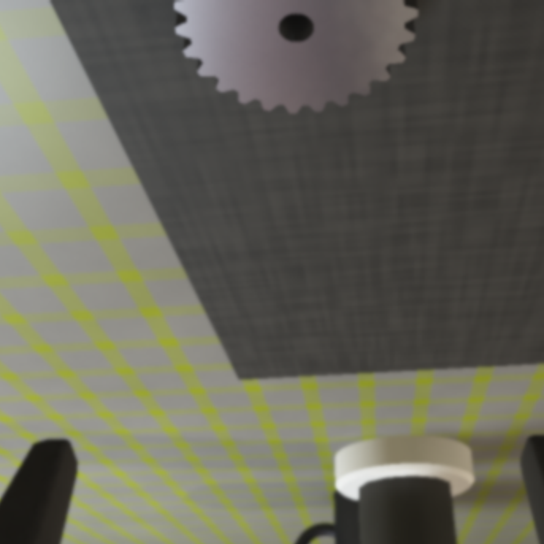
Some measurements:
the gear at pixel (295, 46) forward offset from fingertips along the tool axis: 9.0 cm
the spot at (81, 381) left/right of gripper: Left
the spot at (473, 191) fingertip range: 13.8 cm
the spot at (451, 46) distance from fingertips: 11.3 cm
